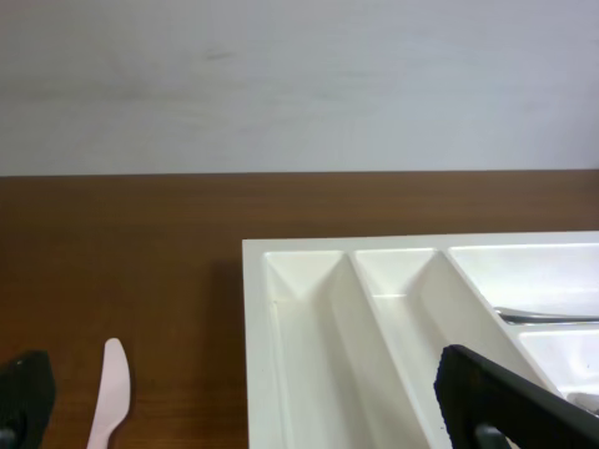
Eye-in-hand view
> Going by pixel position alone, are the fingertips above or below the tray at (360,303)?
Below.
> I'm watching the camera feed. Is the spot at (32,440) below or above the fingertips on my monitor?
Below.
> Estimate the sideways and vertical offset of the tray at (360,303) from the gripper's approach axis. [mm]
Right 87 mm; down 121 mm.
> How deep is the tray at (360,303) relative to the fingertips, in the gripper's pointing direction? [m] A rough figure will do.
About 0.19 m.
